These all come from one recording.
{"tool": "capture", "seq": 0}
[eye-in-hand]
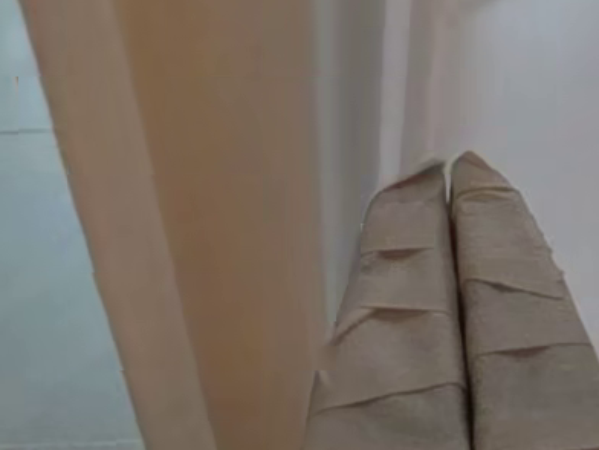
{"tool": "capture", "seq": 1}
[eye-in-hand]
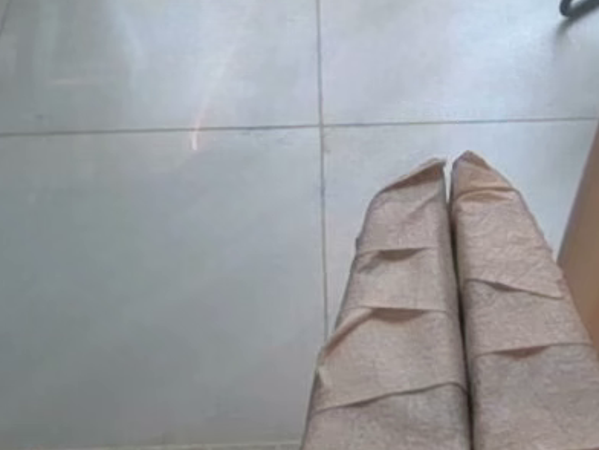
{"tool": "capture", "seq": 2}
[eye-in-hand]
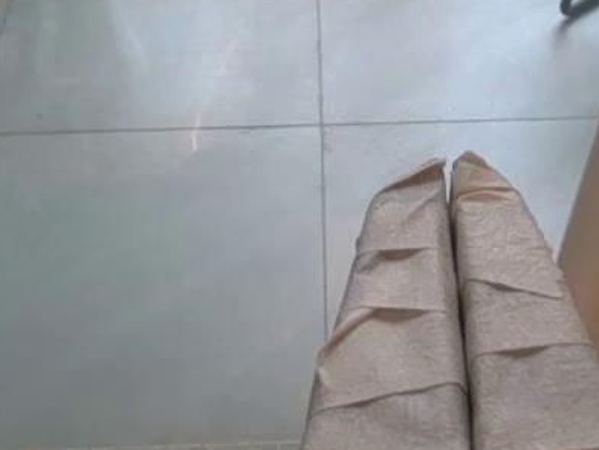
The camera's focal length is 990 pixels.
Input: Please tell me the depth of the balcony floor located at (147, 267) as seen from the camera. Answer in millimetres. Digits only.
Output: 1431
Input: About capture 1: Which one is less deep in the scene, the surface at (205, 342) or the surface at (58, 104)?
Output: surface at (205, 342)
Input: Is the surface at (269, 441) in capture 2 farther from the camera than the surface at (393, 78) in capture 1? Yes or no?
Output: No.
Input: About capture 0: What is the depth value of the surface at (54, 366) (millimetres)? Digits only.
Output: 1353
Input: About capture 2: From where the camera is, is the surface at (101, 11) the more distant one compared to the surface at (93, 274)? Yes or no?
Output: Yes.
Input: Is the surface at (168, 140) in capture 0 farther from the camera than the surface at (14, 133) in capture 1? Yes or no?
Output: No.
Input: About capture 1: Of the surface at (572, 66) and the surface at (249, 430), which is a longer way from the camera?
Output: surface at (572, 66)
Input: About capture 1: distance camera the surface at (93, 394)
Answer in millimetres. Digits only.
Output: 1313
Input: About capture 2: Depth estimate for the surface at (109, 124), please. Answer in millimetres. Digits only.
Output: 1597
